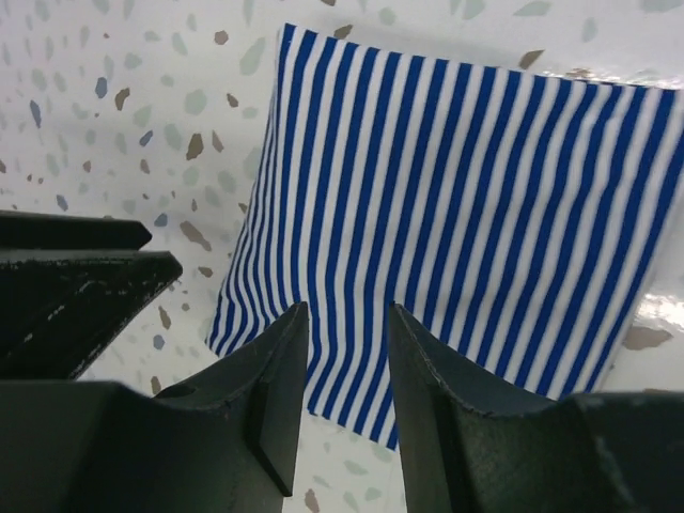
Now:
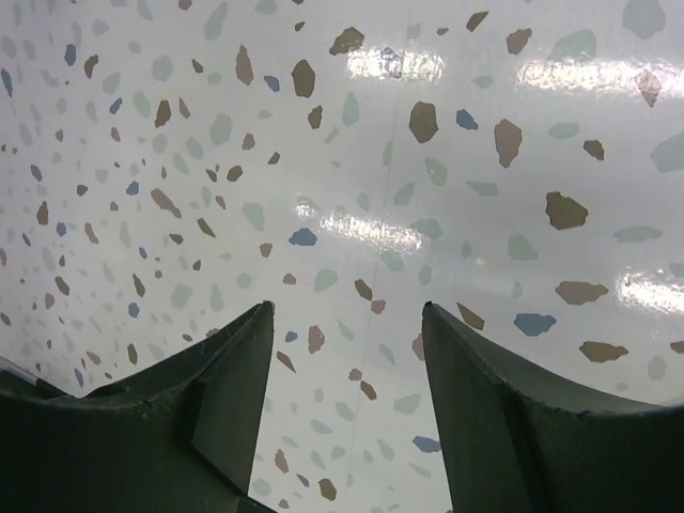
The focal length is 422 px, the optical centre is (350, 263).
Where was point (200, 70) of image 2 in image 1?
[235, 104]
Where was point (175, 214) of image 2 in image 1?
[205, 247]
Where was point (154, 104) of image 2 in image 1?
[186, 137]
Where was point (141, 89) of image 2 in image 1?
[173, 121]
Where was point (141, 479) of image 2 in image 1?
on the gripper
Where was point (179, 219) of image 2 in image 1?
[208, 252]
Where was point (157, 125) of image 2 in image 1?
[189, 158]
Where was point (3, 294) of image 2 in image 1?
hidden
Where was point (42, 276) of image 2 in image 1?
hidden
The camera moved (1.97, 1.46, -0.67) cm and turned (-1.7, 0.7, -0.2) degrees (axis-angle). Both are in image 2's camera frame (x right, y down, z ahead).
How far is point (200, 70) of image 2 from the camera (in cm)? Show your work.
Same point in image 1: (235, 104)
Lens distortion: small
Corrected for the turn = (235, 104) rotated by (1.7, -0.7, 0.2) degrees = (229, 89)
Shift in x = 229 - 200 = 29 px
Pixels from centre = 229 - 350 = -121 px
Depth = (focal length × move right - pixels from centre × move ahead) / shift = (422 × 1.97 - (-121) × (-0.67)) / 29 = (831.34 - 81.07) / 29 = 750.27 / 29 = 25.9 cm
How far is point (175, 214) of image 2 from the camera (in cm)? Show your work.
Same point in image 1: (205, 247)
Lens distortion: small
Corrected for the turn = (205, 247) rotated by (1.7, -0.7, 0.2) degrees = (199, 234)
Shift in x = 199 - 175 = 24 px
Pixels from centre = 199 - 350 = -151 px
Depth = (focal length × move right - pixels from centre × move ahead) / shift = (422 × 1.97 - (-151) × (-0.67)) / 24 = (831.34 - 101.17) / 24 = 730.17 / 24 = 30.4 cm
